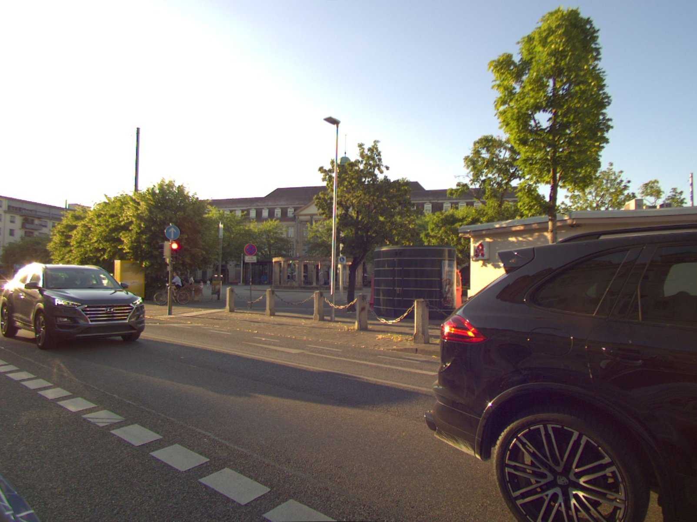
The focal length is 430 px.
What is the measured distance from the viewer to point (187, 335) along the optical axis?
11265 millimetres

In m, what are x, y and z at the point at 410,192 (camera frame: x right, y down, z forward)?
(3.06, -3.30, 21.80)

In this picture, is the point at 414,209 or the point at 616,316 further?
the point at 414,209

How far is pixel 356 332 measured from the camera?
41.0 feet

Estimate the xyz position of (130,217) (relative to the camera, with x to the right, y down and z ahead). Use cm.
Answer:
(-1308, -252, 2568)

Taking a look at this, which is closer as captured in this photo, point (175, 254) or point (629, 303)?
point (629, 303)

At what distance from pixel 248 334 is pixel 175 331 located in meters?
2.05

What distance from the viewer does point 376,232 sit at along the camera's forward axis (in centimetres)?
1981

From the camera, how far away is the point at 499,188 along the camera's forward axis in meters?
25.1

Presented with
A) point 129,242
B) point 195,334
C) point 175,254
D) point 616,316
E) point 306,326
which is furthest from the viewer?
point 129,242

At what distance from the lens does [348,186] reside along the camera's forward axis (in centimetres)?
2132

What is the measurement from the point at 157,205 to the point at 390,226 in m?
15.7

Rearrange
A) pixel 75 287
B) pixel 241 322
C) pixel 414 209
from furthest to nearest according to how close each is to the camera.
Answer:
pixel 414 209
pixel 241 322
pixel 75 287

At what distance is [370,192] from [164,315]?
34.6ft

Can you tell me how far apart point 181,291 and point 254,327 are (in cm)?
1169

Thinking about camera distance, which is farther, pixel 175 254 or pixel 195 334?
pixel 175 254

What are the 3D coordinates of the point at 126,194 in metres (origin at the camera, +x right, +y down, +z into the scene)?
(-15.28, -4.46, 29.43)

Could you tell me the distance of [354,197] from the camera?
22184 millimetres

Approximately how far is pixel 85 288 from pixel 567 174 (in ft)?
36.4

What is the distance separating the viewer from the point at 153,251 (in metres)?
25.3

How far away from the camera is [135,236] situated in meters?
25.5

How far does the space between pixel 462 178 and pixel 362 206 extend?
11.4 metres

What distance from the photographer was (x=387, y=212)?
64.7 feet
